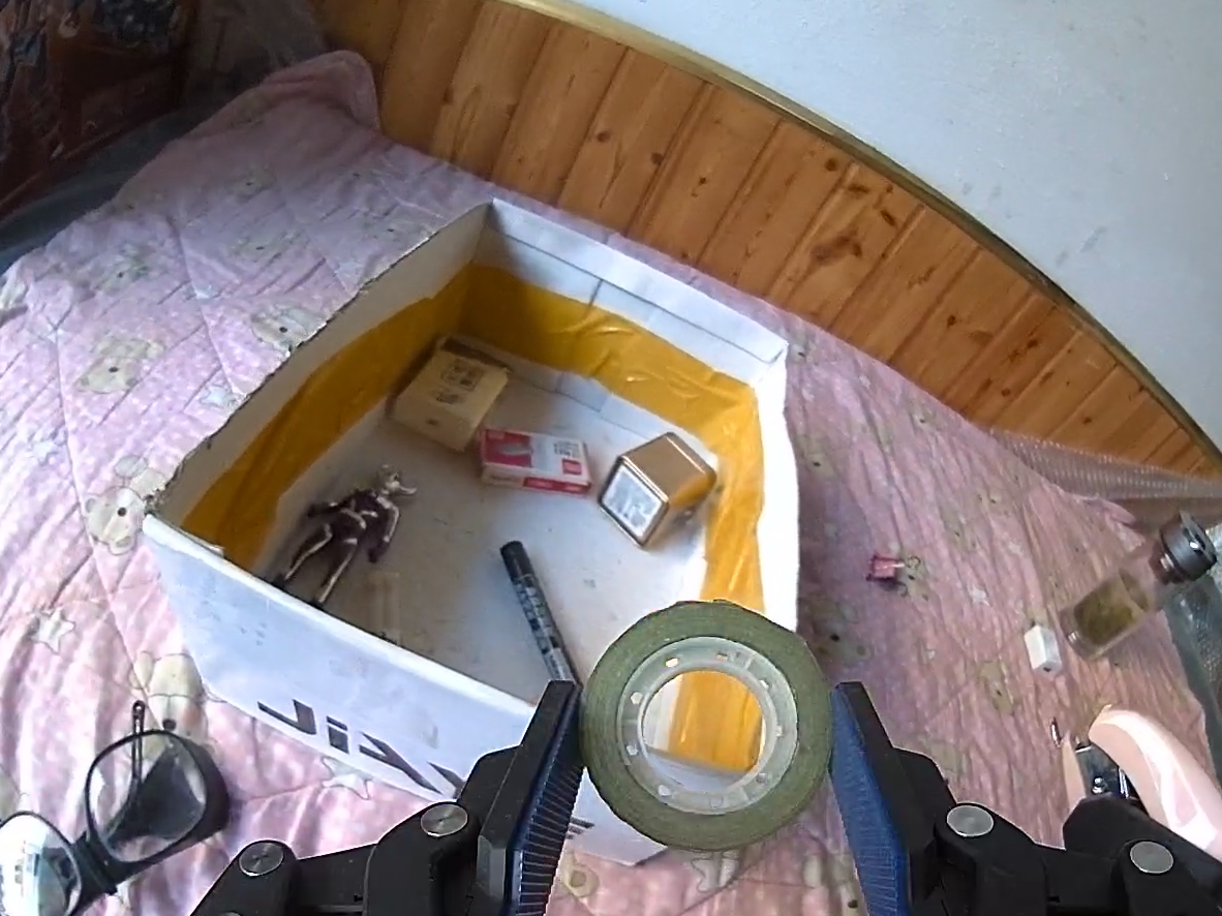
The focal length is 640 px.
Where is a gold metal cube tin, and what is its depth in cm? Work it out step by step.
Pixel: (659, 489)
Opposite edges: (617, 522), (693, 446)
Size in the image = √((693 − 617)² + (522 − 446)²) = 107 px
Real size ≈ 6.8 cm
Depth = focal length × real size ÷ size in the image = 640 × 6.8 ÷ 107 = 40.7 cm
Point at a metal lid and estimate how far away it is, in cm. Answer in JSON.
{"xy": [1189, 547], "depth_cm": 48.8}
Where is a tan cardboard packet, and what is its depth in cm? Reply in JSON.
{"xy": [452, 391], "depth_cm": 36.7}
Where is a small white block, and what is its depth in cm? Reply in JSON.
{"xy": [1041, 649], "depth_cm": 53.0}
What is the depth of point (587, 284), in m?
0.39
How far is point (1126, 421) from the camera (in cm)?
78.2
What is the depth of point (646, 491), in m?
0.37
